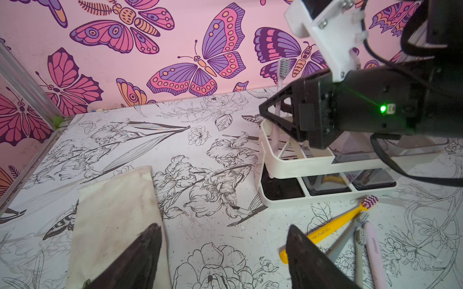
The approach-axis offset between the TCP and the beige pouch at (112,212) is 5.0 in.
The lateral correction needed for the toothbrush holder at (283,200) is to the right.
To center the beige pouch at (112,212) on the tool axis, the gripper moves 7.2 in to the left and 5.1 in down.
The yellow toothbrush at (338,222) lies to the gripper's right.
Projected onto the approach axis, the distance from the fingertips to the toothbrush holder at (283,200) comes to 5.1 in.
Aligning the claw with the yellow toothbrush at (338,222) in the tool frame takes 6.8 in to the right and 4.9 in down.
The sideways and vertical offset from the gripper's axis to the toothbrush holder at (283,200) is 3.7 in to the right and 4.2 in down.
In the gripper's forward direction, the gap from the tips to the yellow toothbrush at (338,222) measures 4.1 in.
